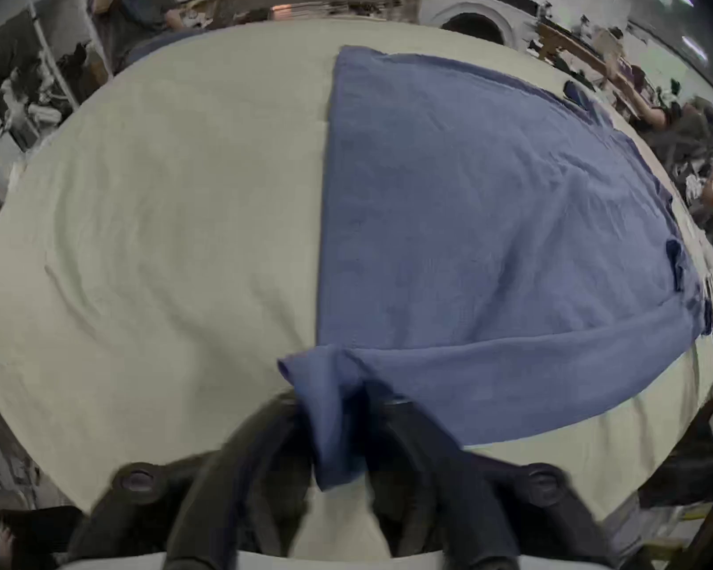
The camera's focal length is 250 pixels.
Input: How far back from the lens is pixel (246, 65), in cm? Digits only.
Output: 24.8
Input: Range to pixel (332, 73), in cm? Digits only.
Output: 23.2
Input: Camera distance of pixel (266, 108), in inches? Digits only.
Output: 7.7
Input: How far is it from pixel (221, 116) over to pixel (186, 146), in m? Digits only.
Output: 0.046
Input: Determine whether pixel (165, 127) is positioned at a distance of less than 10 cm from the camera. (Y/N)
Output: N.
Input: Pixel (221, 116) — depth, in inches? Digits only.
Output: 7.4
